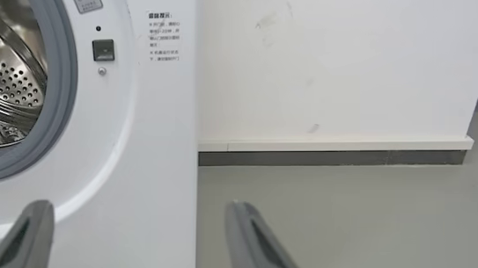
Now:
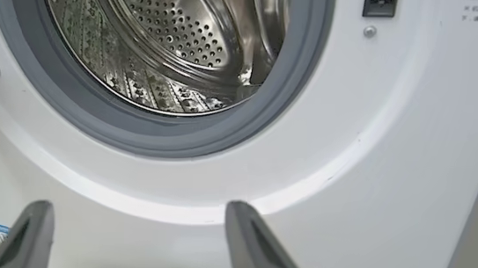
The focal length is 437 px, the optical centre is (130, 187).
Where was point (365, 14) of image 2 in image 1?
[96, 59]
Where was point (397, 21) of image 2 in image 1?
[117, 63]
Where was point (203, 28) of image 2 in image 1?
[18, 73]
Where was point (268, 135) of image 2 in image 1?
[53, 154]
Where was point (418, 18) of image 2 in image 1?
[130, 60]
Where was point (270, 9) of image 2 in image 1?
hidden
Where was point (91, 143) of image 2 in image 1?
out of view
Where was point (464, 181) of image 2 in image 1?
[185, 171]
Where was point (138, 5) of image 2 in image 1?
out of view
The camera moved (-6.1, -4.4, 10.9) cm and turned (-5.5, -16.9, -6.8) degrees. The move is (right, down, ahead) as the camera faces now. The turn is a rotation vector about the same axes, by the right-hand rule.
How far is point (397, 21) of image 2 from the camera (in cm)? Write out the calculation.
Match in image 1: (117, 63)
Lens distortion: small
Without the rotation = (117, 63) rotated by (5.5, 16.9, 6.8) degrees = (269, 17)
Disparity in x = 269 - 397 = -128 px
Pixels from centre = 269 - 130 = 139 px
Depth = (focal length * move right - pixels from centre * move ahead) / disparity = (437 * (-6.1) - 139 * 10.9) / (-128) = (-2665.7 - 1515.1) / (-128) = -4180.8 / (-128) = 32.7 cm
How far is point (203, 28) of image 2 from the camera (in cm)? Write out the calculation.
Match in image 1: (18, 73)
Lens distortion: small
Without the rotation = (18, 73) rotated by (5.5, 16.9, 6.8) degrees = (164, 25)
Disparity in x = 164 - 203 = -39 px
Pixels from centre = 164 - 130 = 34 px
Depth = (focal length * move right - pixels from centre * move ahead) / disparity = (437 * (-6.1) - 34 * 10.9) / (-39) = (-2665.7 - 370.6) / (-39) = -3036.3 / (-39) = 77.9 cm
